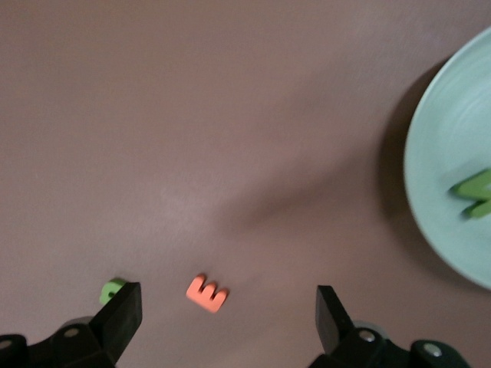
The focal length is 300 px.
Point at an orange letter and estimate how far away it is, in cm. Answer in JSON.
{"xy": [208, 294], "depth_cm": 25.4}
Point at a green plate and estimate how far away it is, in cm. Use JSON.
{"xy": [444, 183], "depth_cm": 22.8}
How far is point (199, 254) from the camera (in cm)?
25.9
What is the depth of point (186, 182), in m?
0.253
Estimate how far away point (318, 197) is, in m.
0.243
